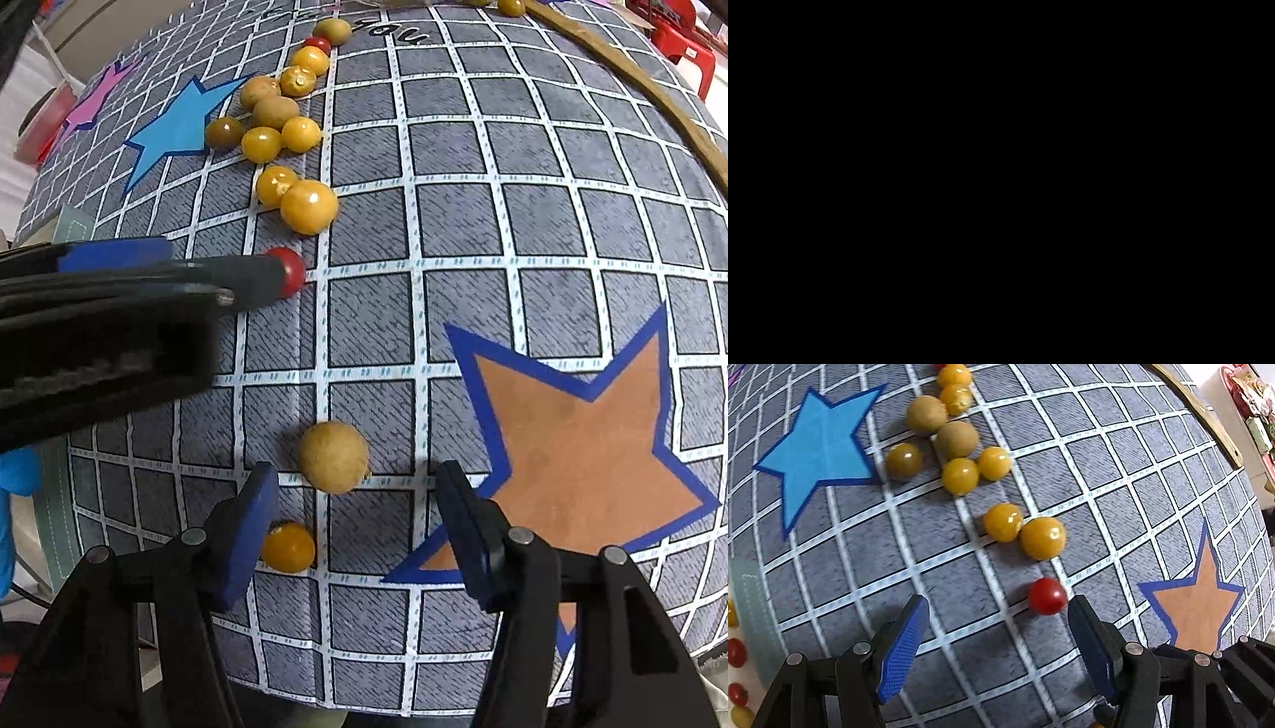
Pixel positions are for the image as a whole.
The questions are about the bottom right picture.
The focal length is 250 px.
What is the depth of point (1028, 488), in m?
0.15
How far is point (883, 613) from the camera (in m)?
0.13
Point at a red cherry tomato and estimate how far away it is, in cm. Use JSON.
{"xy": [1047, 595], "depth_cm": 12.3}
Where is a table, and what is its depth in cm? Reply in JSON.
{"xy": [1097, 451], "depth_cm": 16.0}
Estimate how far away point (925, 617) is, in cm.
11.0
